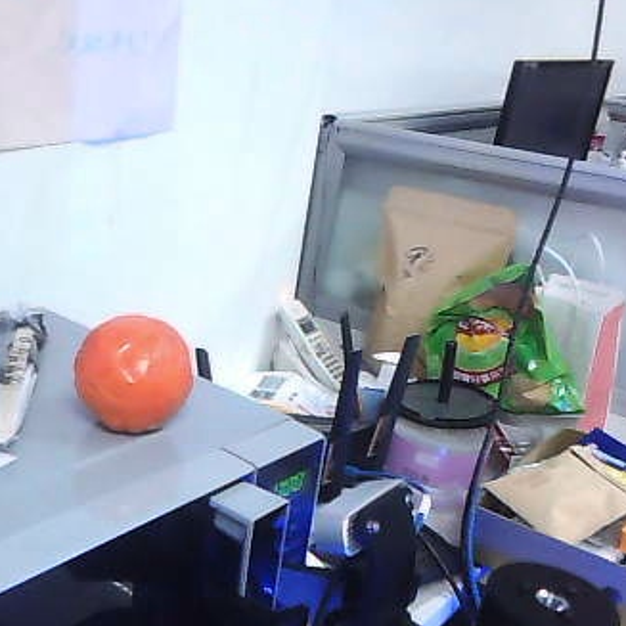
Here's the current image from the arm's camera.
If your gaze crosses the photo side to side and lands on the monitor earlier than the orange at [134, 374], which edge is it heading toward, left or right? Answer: left
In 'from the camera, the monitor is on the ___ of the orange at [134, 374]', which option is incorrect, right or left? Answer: left
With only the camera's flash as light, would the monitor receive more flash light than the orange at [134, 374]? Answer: no
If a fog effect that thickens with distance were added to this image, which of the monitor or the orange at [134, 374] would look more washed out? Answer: the monitor
